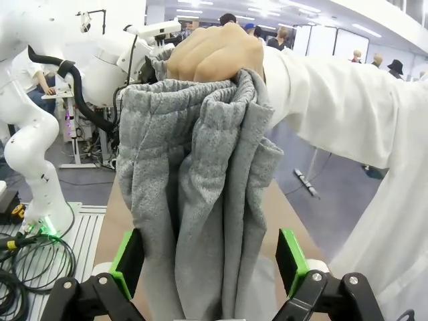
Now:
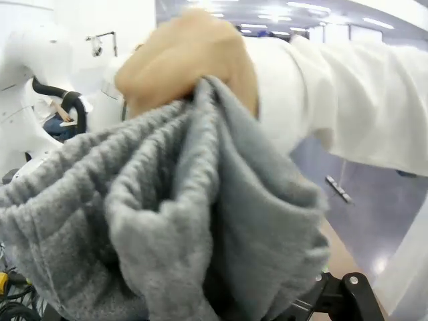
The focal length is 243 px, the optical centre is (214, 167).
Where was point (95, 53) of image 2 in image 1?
[83, 28]
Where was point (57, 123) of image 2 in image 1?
[38, 95]
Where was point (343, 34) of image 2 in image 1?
[329, 36]
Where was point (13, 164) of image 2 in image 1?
out of view
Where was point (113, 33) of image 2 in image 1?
[104, 11]
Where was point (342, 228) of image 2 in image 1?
[307, 220]
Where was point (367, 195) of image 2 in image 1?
[334, 192]
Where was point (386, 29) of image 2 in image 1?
[374, 37]
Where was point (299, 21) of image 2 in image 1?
[288, 19]
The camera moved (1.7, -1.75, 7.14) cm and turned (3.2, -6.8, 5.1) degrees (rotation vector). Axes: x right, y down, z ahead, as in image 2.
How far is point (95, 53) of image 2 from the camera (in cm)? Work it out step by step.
Same point in image 1: (83, 28)
Lens distortion: too large to triangulate
Estimated depth ~ 208.4 cm
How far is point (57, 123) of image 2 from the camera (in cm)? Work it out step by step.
Same point in image 1: (38, 95)
Lens distortion: too large to triangulate
Estimated depth ~ 233.0 cm
